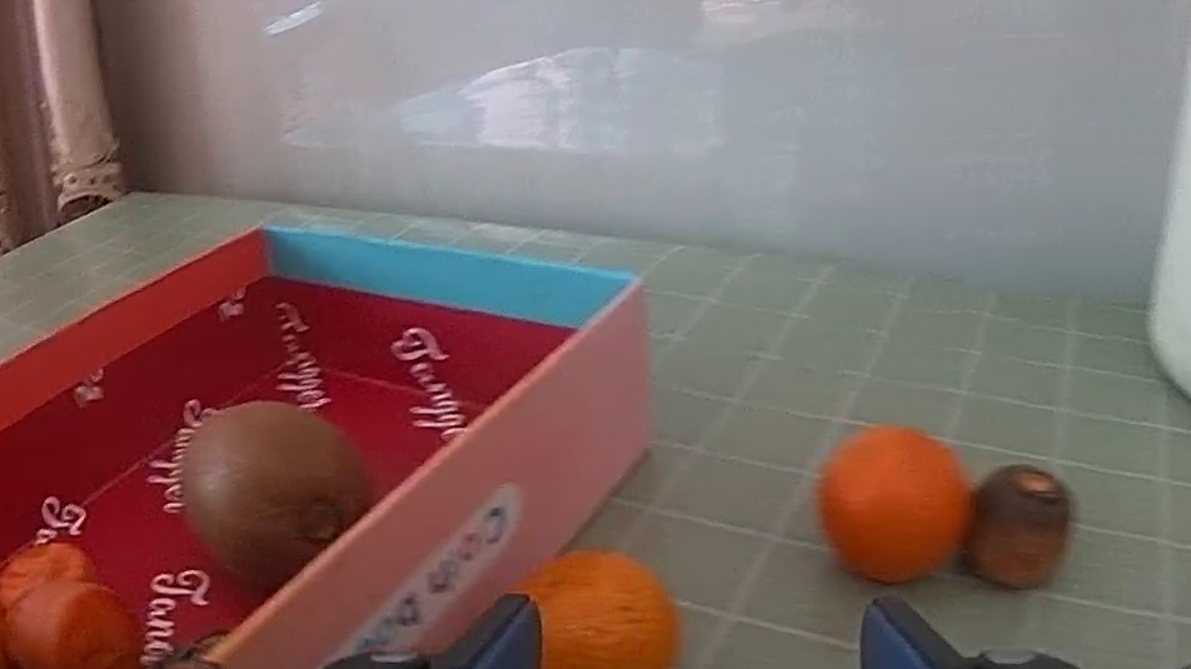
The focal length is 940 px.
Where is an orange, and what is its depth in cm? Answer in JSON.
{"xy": [599, 638], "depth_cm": 17.7}
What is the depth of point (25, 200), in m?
0.60
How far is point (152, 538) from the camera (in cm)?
24.5
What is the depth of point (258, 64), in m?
0.56
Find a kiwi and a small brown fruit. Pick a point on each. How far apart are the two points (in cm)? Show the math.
Kiwi: pixel (275, 490), depth ~ 21.2 cm
Small brown fruit: pixel (1020, 524), depth ~ 22.2 cm
Gap across the image ~ 18.4 cm
Depth gap = 22.2 - 21.2 = 1.0 cm
Distance = sqrt(gap across the image**2 + depth gap**2) = sqrt(18.4**2 + 1.0**2) = 18.4 cm
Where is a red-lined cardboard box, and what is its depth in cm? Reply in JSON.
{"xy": [523, 409], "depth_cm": 21.2}
